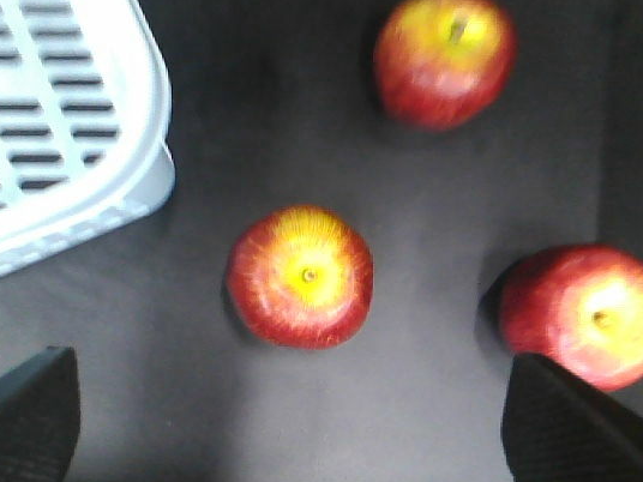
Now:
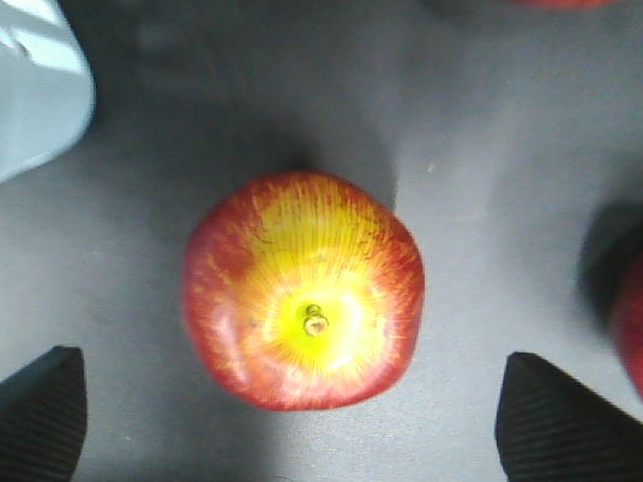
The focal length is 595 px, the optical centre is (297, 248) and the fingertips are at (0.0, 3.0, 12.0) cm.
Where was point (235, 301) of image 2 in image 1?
[265, 258]
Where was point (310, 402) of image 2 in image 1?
[305, 327]
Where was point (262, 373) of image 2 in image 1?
[278, 301]
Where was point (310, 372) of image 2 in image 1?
[306, 304]
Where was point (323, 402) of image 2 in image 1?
[313, 328]
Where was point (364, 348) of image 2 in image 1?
[337, 288]
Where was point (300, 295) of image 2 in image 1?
[301, 257]
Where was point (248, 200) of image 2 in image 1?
[271, 213]
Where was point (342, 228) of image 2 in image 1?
[324, 223]
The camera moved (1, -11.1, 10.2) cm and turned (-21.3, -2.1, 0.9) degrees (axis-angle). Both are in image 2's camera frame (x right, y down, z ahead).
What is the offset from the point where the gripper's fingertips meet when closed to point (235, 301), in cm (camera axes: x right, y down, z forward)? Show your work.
Match in image 1: (265, 258)
Lens distortion: small
Without the rotation = (265, 258) rotated by (21.3, 2.1, -0.9) degrees = (284, 28)
Disparity in y = 28 − 301 = -273 px
Pixels from centre = 28 − 248 = -220 px
Depth = (focal length × move down − pixels from centre × move ahead) / disparity = (595 × (-11.1) − (-220) × 10.2) / (-273) = (-6604.5 − (-2244)) / (-273) = -4360.5 / (-273) = 16.0 cm
Right of the camera = (x − centre x) × depth / focal length = (235 − 297) × 16.0 / 595 = -1.7 cm
Down from the camera = (y − centre y) × depth / focal length = (301 − 248) × 16.0 / 595 = 1.4 cm
Offset = (right, down, depth) − fingertips = (-1.7, 1.4, 16.0) − (0.0, 3.0, 12.0) = (-1.7, -1.6, 4.0) cm
Between the fingers? no
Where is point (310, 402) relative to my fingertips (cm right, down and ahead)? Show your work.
Match in image 1: (305, 327)
Lens distortion: small
Without the rotation = (305, 327) rotated by (21.3, 2.1, -0.9) degrees = (327, 102)
Disparity in y = 102 − 402 = -300 px
Pixels from centre = 102 − 248 = -146 px
Depth = (focal length × move down − pixels from centre × move ahead) / disparity = (595 × (-11.1) − (-146) × 10.2) / (-300) = (-6604.5 − (-1489.2)) / (-300) = -5115.3 / (-300) = 17.1 cm
Right of the camera = (x − centre x) × depth / focal length = (310 − 297) × 17.1 / 595 = 0.4 cm
Down from the camera = (y − centre y) × depth / focal length = (402 − 248) × 17.1 / 595 = 4.4 cm
Offset = (right, down, depth) − fingertips = (0.4, 4.4, 17.1) − (0.0, 3.0, 12.0) = (0.4, 1.4, 5.1) cm
Between the fingers? no
